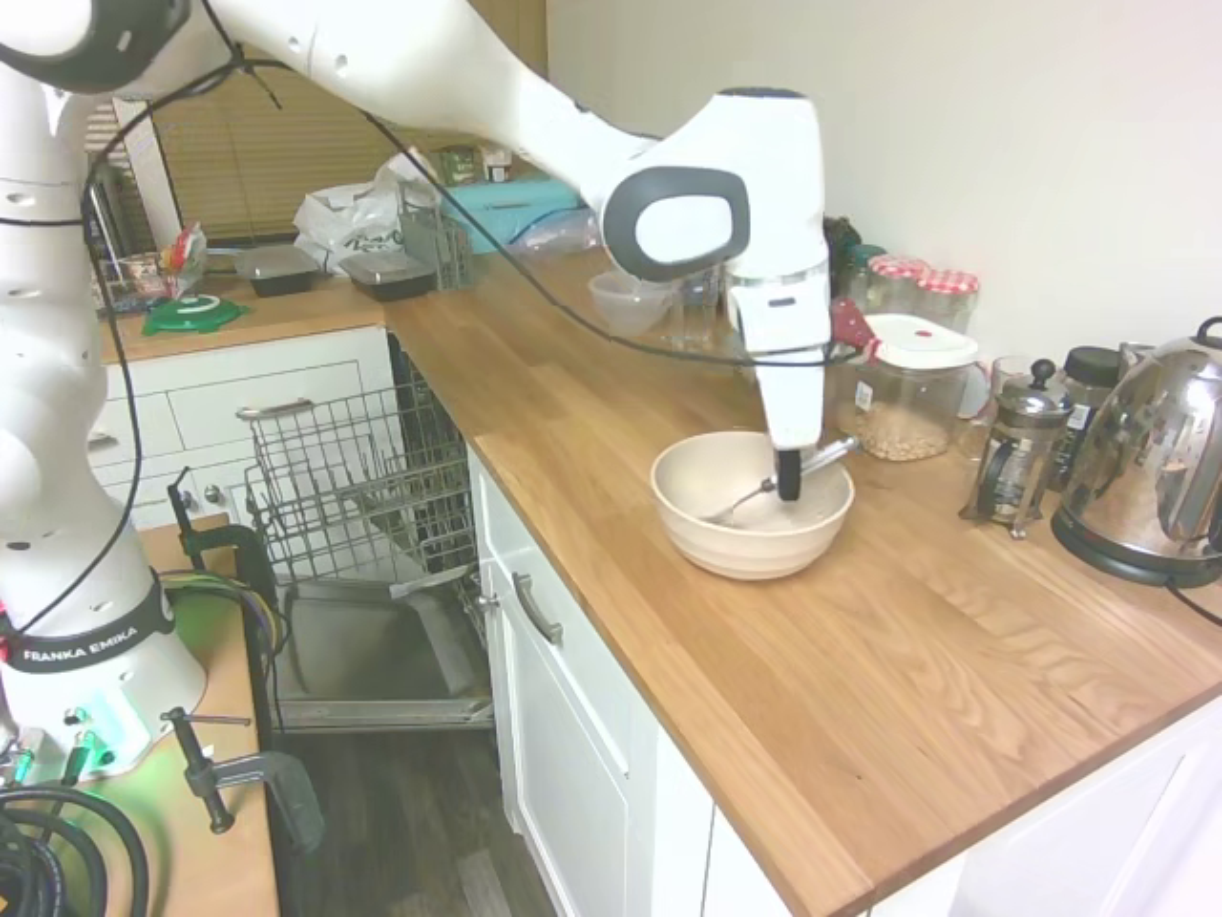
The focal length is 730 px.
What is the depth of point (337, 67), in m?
0.478
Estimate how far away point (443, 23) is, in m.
0.477
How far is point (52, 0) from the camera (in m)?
0.397
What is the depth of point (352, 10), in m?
0.454
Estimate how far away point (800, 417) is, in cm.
55.9
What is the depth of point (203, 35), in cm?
48.4
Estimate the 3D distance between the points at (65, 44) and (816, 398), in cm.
51.7
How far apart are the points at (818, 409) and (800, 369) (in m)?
0.034
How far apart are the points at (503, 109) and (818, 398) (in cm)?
33.6
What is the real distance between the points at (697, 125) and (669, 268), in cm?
10.4
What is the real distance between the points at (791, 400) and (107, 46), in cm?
48.6
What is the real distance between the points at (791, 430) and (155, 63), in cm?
49.5
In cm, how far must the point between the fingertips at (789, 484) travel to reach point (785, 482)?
1.4
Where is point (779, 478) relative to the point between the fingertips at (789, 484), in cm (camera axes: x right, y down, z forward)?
-1.3, -0.6, -1.5
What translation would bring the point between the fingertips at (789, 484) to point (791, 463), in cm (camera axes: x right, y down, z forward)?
-0.5, -2.0, -2.8
